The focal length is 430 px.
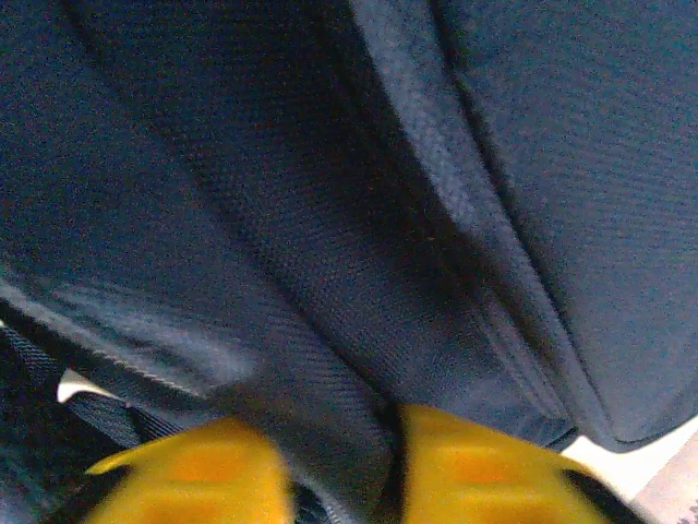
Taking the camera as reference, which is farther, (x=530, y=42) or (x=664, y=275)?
(x=664, y=275)

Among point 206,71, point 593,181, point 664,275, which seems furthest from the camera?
point 664,275

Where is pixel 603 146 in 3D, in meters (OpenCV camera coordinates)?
(0.053, -0.024, 0.086)

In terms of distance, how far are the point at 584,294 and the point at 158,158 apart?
9.8 cm

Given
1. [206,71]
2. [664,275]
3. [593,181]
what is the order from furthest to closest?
[664,275] → [593,181] → [206,71]

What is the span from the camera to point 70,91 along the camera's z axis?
6.1 cm

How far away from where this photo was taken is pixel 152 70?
66 mm

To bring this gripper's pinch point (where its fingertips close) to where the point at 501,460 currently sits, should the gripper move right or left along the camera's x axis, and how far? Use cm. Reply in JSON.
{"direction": "right", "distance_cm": 2.5}

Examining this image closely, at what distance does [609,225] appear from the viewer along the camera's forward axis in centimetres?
9.6

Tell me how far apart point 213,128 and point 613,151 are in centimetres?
7.9

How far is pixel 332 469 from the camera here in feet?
0.258

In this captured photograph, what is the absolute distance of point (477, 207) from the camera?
0.084 meters

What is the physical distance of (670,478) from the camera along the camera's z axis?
1.917ft

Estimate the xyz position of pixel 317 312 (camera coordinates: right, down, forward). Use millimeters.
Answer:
(-5, 9, 84)

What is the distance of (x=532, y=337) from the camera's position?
0.107 metres

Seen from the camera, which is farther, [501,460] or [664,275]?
[664,275]

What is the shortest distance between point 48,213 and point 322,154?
0.045 meters

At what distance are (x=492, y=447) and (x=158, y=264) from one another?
6.2 cm

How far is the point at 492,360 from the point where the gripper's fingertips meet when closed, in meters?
0.046

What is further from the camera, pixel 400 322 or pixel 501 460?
pixel 400 322

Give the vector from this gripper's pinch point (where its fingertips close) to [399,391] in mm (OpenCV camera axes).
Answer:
(12, -6, 4)

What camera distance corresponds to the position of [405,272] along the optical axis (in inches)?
3.71

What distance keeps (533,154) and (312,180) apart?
0.139 ft

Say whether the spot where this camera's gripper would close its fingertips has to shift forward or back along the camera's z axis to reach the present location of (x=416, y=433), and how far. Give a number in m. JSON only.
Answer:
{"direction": "back", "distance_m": 0.019}

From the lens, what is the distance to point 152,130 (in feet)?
0.220

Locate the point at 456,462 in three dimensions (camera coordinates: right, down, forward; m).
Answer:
(0.019, 0.032, 0.069)

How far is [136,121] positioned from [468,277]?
0.072m
